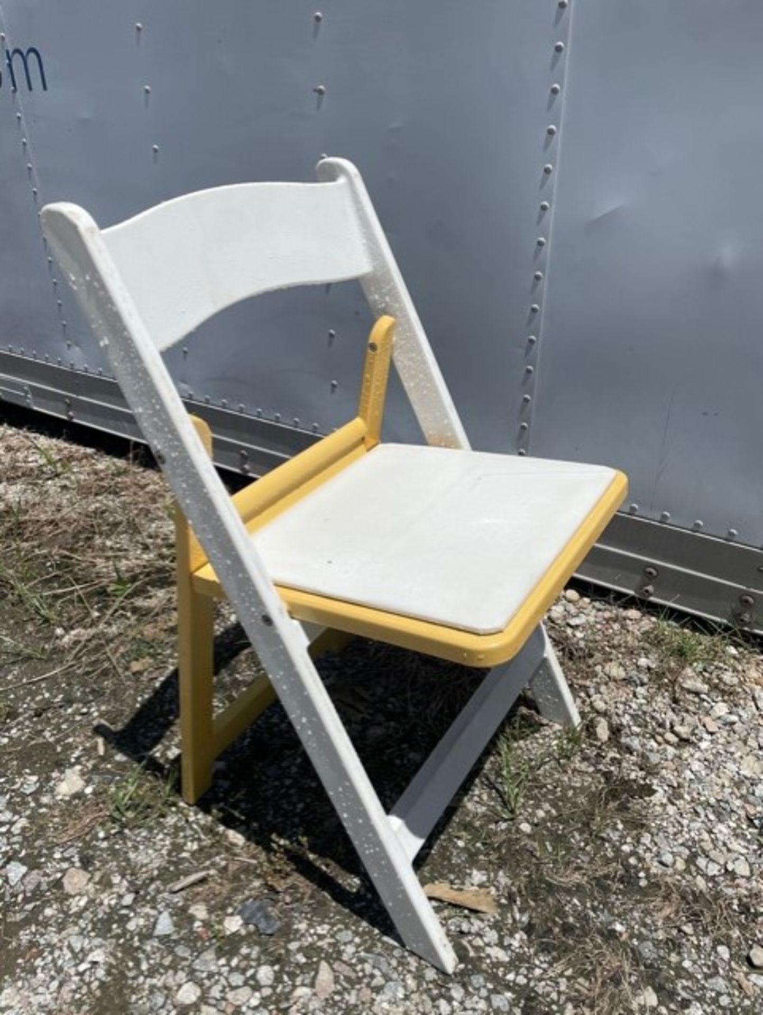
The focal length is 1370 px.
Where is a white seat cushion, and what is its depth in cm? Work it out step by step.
Position in the image: (432, 533)
Edges: (262, 551), (594, 506)
Apparent span = √((594 − 262)² + (551 − 506)²) = 335 px
True span ≈ 31.7 cm
Depth = focal length × true span ÷ apparent span = 1370 × 31.7 ÷ 335 = 129.6 cm
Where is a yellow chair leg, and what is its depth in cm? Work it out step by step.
Position in the image: (193, 657)
Edges: (193, 416), (196, 800)
Apparent span = √((196 − 193)² + (800 − 416)²) = 384 px
True span ≈ 38.7 cm
Depth = focal length × true span ÷ apparent span = 1370 × 38.7 ÷ 384 = 138.1 cm
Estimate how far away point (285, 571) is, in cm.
125.3
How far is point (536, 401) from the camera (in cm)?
170.4
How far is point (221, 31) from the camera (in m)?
1.721
